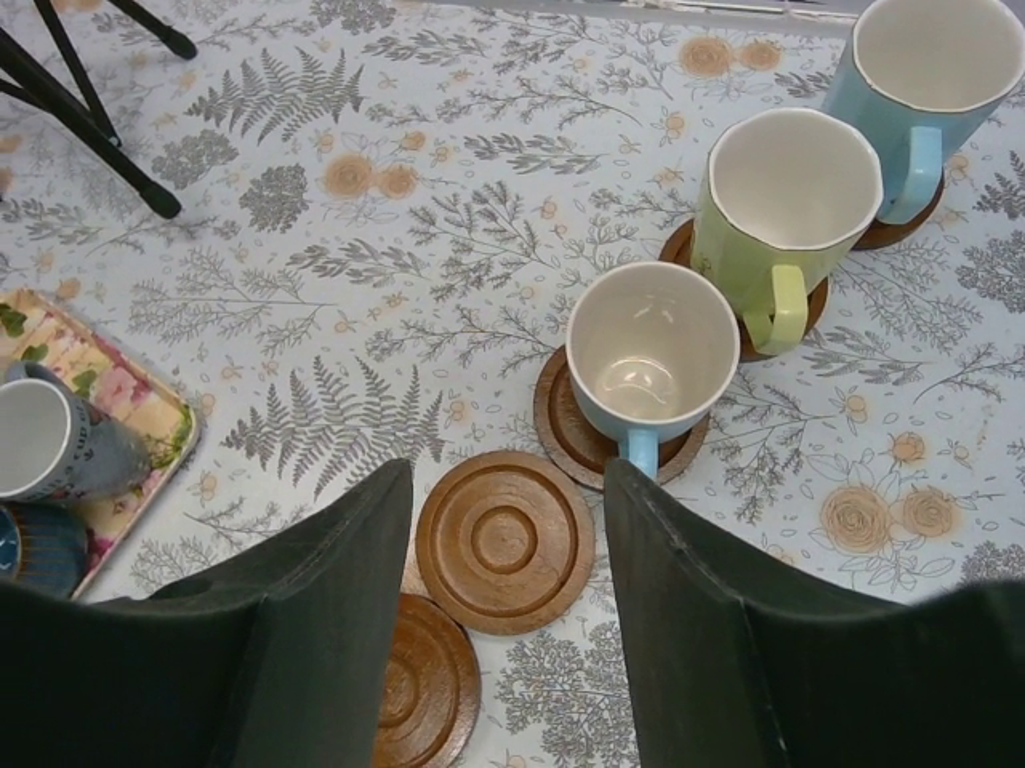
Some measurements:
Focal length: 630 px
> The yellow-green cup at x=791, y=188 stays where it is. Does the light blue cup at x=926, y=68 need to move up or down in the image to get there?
down
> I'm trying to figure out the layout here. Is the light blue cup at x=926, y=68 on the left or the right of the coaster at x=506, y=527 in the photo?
right
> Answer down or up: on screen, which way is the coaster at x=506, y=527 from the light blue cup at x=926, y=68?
down
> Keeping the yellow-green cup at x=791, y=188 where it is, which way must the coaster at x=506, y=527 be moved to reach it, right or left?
right
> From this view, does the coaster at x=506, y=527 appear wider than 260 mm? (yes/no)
no
